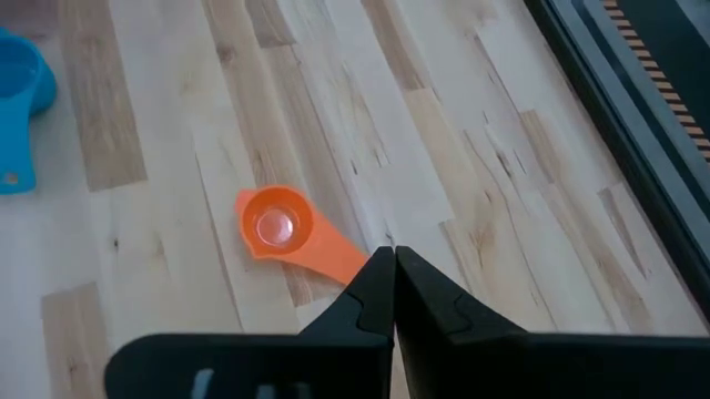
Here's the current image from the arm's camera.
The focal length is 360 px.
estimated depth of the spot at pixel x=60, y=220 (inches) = 11.4
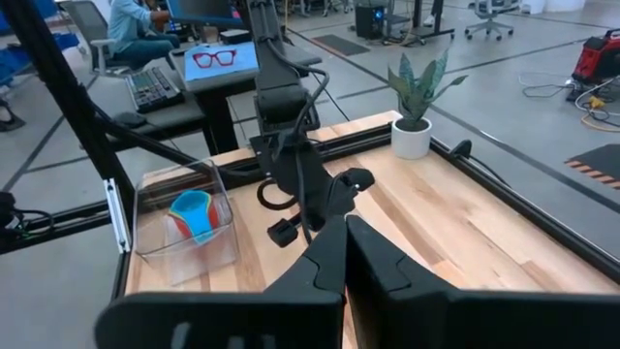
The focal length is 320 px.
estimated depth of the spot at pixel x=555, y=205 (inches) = 70.2
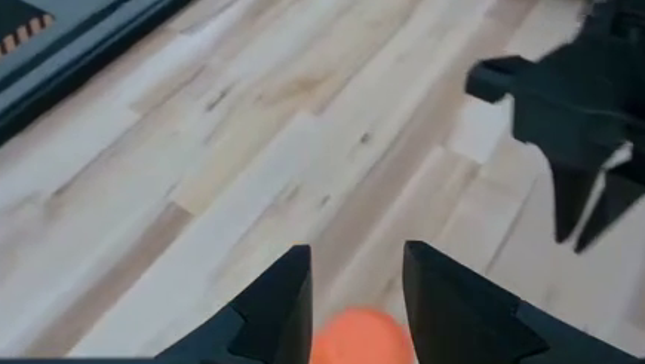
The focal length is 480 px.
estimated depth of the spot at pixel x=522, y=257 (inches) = 14.5
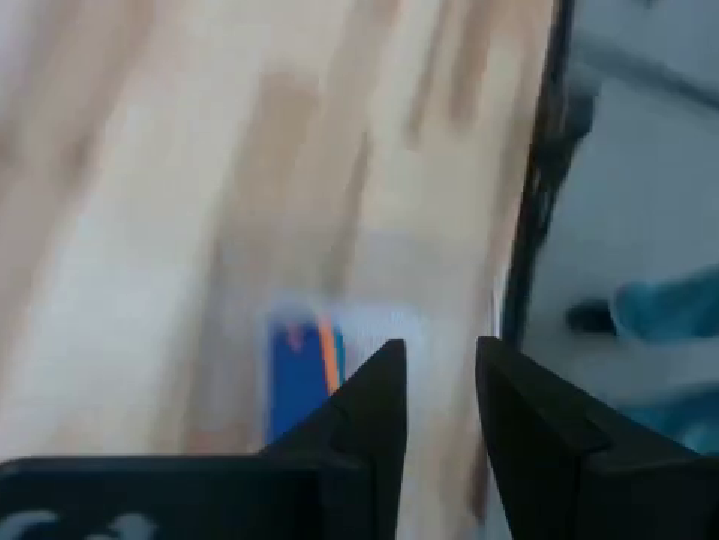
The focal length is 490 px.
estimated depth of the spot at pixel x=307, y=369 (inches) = 11.1
